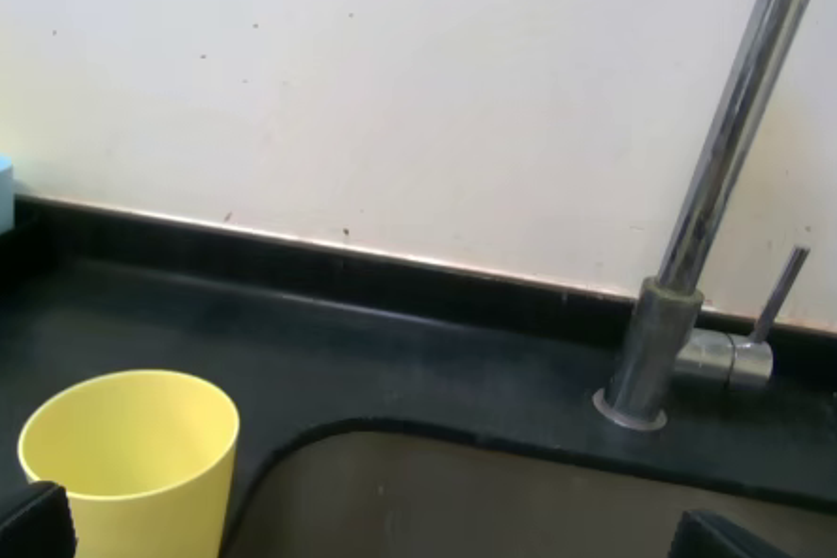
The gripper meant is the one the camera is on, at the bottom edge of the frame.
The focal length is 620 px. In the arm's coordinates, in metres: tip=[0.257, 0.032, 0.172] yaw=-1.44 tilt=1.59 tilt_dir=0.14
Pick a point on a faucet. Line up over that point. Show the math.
Faucet: pixel (713, 193)
Spot straight below the gripper: below the image
Offset right in the image ≈ 0.192 m
Offset up in the image ≈ 0.278 m
Image right, in the arm's axes = (cos(yaw), sin(yaw)) = (cos(-1.44), sin(-1.44)) = (0.130, -0.991)
Image up, in the arm's axes = (-sin(yaw), cos(yaw)) = (0.991, 0.130)
Move = offset right * image right + offset up * image up = 0.192 * (0.130, -0.991) + 0.278 * (0.991, 0.130) = (0.300, -0.154) m
Target = tip + move = (0.257, 0.032) + (0.300, -0.154) = (0.557, -0.122) m
Length of the move = sqrt(0.300^2 + (-0.154)^2) = 0.337 m
Lined up to begin with (within 0.02 m)? 0.337 >= 0.02, so no
